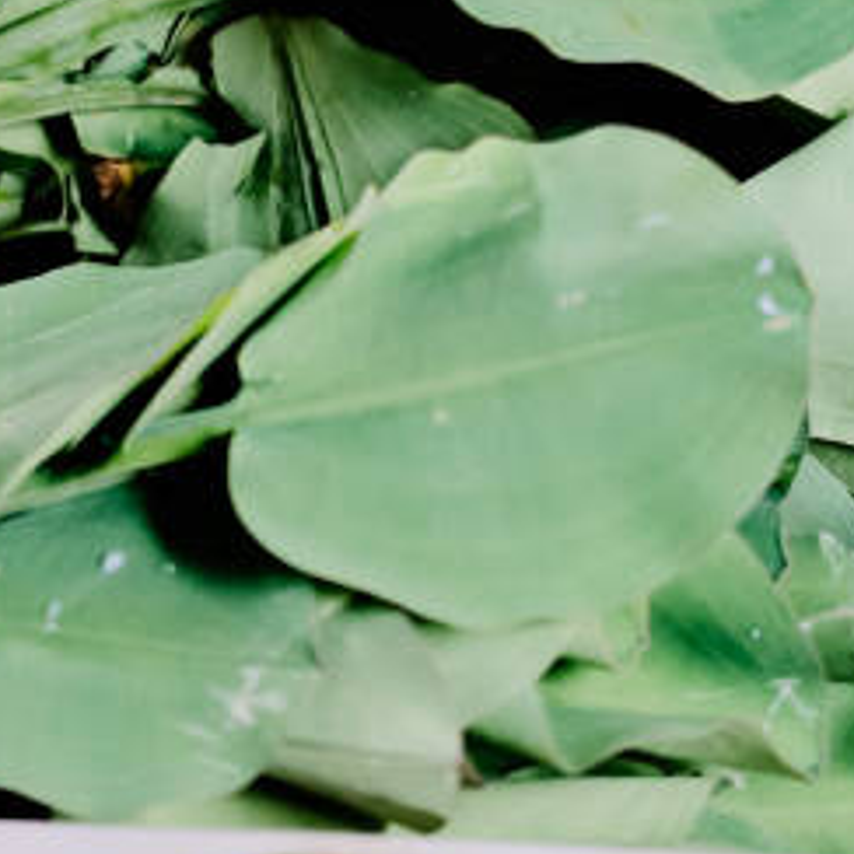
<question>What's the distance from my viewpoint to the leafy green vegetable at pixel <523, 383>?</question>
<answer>34.4 cm</answer>
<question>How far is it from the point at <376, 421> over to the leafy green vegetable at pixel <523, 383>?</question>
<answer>2.8 cm</answer>
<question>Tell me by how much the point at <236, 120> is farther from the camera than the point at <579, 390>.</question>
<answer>9.4 cm</answer>
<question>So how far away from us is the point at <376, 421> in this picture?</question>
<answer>34.8 cm</answer>
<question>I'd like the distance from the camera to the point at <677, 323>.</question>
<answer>34.3 cm</answer>
